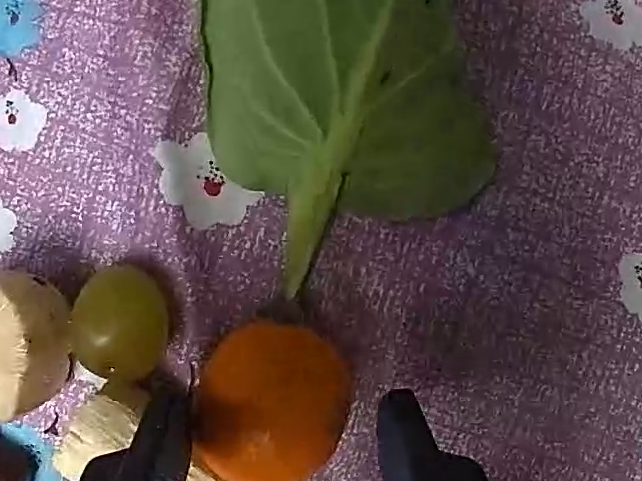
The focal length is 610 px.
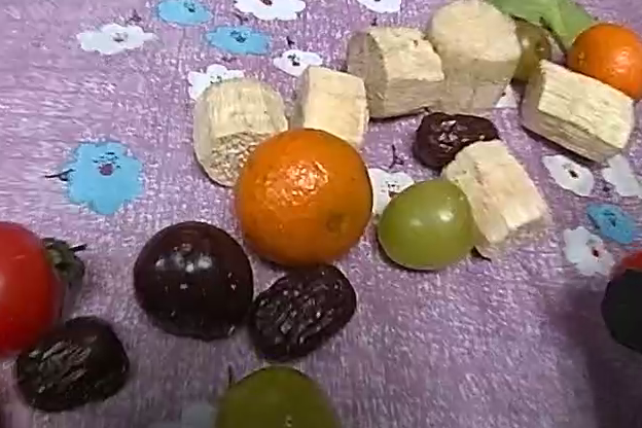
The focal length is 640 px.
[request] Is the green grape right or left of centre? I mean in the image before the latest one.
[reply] left
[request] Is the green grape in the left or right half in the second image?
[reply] right
